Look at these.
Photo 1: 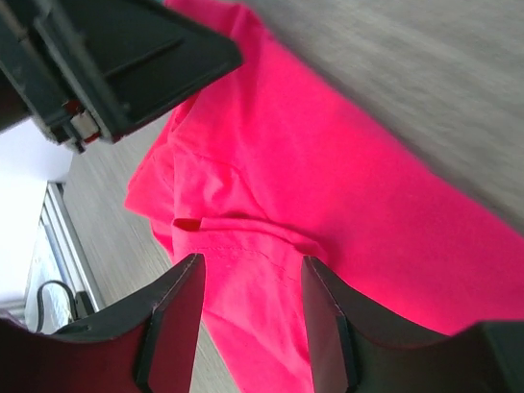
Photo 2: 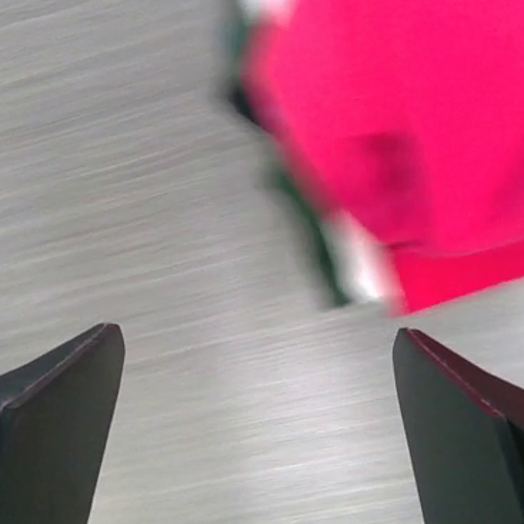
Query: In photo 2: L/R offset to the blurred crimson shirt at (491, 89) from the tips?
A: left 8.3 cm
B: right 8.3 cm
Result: B: right 8.3 cm
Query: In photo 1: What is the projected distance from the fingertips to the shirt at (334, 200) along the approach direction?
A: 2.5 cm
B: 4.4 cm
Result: B: 4.4 cm
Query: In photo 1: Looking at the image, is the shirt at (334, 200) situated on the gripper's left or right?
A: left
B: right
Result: B: right
